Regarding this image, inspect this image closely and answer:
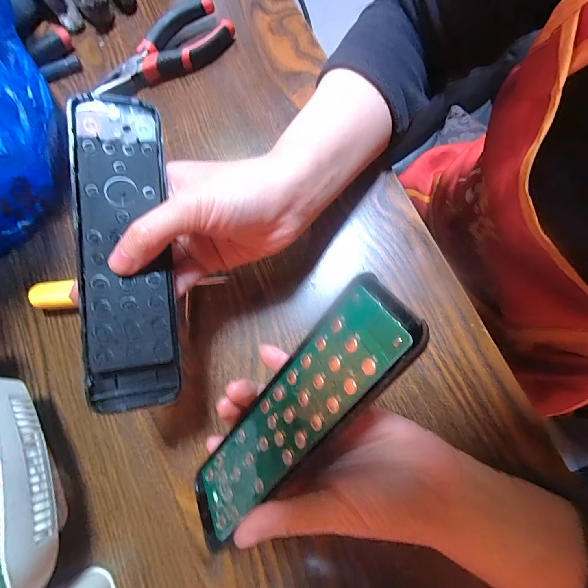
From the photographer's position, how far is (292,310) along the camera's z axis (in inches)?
9.48

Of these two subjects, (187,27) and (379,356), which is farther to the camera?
(187,27)

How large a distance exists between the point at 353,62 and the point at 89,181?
0.613 feet

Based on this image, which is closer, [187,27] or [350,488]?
[350,488]

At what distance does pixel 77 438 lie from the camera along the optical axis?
22.7 centimetres

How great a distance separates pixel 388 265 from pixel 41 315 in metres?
0.286

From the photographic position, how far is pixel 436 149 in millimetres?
446

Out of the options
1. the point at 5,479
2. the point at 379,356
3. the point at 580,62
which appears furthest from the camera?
the point at 5,479

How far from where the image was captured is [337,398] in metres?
0.133

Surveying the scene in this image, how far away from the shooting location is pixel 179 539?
0.208 metres

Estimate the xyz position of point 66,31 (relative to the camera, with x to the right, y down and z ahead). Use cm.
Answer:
(-22.7, -26.3, 30.7)

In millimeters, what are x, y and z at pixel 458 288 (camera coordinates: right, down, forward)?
(127, -5, 236)

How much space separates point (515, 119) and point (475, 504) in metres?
0.227

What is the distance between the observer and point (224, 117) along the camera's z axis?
289 millimetres

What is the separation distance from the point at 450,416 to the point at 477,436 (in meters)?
0.021

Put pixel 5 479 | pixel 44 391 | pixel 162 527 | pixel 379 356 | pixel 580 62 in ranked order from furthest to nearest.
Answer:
pixel 44 391 → pixel 162 527 → pixel 5 479 → pixel 580 62 → pixel 379 356

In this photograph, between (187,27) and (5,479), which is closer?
(5,479)

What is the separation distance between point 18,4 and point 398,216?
0.438 m

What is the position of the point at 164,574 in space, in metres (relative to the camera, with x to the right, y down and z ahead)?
(-0.086, 0.186, 0.204)

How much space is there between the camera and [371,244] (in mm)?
249

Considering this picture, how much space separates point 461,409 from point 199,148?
303 mm

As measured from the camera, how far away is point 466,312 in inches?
9.11

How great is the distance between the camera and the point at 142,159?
0.169 m
